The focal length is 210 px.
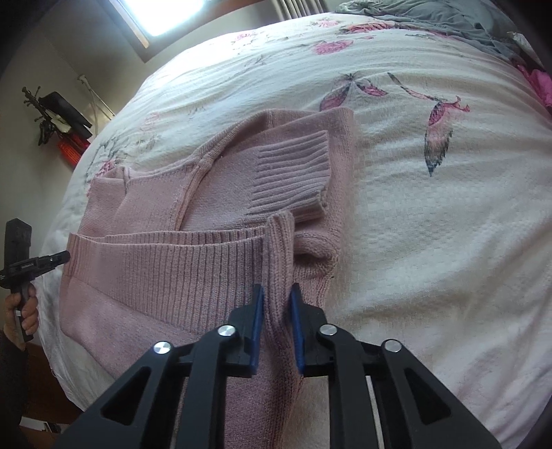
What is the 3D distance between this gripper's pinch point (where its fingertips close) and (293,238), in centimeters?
3.6

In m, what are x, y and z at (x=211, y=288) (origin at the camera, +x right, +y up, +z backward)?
(-0.050, -0.041, -0.155)

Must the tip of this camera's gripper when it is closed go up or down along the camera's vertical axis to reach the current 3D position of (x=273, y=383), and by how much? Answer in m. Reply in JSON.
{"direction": "down", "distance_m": 0.055}

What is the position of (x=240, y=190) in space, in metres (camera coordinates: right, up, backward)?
(-0.034, 0.043, -0.197)

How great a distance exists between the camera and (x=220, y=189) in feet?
0.696

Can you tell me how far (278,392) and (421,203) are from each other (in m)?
0.165

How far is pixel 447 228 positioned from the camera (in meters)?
0.117

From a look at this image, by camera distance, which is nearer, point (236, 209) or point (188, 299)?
point (188, 299)

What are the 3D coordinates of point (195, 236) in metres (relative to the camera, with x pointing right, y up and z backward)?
(-0.069, -0.001, -0.173)

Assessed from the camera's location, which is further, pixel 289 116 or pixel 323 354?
pixel 289 116

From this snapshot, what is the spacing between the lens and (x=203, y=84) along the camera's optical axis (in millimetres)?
390

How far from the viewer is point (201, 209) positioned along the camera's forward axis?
21.2 centimetres

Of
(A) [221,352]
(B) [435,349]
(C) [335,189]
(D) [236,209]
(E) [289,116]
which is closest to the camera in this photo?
(A) [221,352]

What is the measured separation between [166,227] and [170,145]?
0.618 feet

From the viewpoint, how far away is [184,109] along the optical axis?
0.359 meters

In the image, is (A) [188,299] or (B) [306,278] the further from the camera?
(A) [188,299]

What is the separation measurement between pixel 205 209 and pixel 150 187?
125mm

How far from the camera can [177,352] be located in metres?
0.064

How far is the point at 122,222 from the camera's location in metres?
0.249

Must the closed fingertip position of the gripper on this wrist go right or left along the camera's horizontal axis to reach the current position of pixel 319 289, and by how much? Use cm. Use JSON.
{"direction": "right", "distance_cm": 2.7}

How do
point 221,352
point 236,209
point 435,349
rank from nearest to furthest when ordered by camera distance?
1. point 221,352
2. point 435,349
3. point 236,209

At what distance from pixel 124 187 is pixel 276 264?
0.341m

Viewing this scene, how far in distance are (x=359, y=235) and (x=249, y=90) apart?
29.6 cm

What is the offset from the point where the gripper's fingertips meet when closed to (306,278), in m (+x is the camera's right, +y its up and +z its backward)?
(0.019, 0.008, -0.005)

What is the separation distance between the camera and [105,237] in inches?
8.80

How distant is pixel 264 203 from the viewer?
17.2 cm

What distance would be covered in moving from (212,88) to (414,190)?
1.407ft
